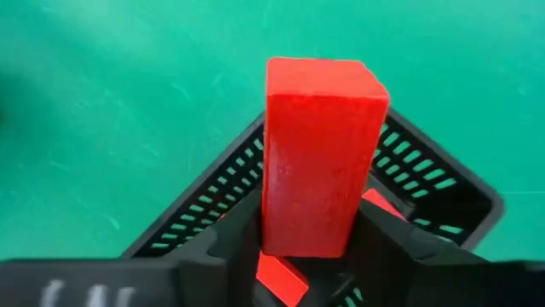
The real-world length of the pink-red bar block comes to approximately 6.3 cm.
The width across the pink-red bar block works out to 2.8 cm.
